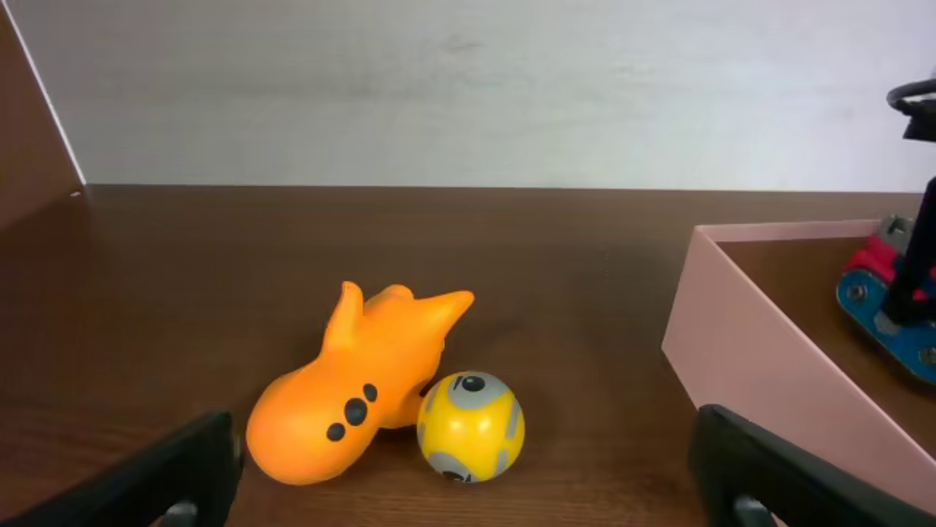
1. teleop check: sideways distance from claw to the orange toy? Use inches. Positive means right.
-2.5
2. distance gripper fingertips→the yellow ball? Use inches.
5.8
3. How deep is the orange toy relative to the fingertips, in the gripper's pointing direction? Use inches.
4.8
